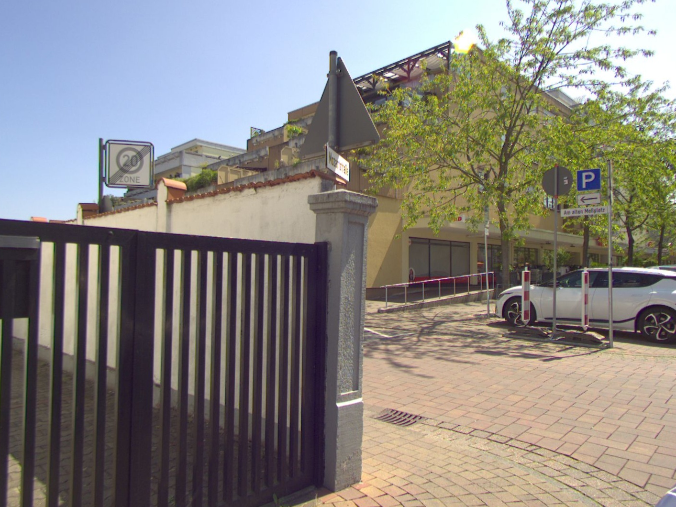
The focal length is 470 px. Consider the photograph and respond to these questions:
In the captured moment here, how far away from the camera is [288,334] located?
10.6 metres

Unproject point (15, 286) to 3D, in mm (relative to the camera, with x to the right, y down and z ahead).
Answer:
(-1298, 129, 1816)

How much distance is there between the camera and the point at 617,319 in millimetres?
11000

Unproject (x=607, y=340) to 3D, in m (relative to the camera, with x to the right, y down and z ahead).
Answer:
(5.49, 1.71, 10.17)

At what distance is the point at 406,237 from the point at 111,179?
16.3 metres

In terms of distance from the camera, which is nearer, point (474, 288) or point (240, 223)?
point (240, 223)

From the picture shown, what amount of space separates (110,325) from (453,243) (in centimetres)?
2067

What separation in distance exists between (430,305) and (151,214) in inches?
535

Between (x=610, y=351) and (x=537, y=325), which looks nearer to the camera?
(x=610, y=351)

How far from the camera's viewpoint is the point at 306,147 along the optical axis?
155 inches

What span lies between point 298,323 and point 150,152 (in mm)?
7279

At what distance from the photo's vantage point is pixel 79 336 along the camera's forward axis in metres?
6.30

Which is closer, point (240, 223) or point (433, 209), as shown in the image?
point (240, 223)

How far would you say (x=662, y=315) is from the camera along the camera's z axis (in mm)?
10468

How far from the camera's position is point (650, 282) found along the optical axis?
1077cm

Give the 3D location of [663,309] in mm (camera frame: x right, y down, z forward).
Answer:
(6727, 1114, 10427)

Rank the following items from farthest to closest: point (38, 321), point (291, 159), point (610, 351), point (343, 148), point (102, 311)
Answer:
point (291, 159)
point (610, 351)
point (38, 321)
point (102, 311)
point (343, 148)

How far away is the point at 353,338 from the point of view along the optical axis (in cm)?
992

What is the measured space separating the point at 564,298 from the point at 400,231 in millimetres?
9882

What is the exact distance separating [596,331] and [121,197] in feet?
171

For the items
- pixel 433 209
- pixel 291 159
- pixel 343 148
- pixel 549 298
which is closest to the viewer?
pixel 343 148

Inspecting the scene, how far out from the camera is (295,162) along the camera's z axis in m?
20.3

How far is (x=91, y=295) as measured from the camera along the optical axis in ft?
6.68
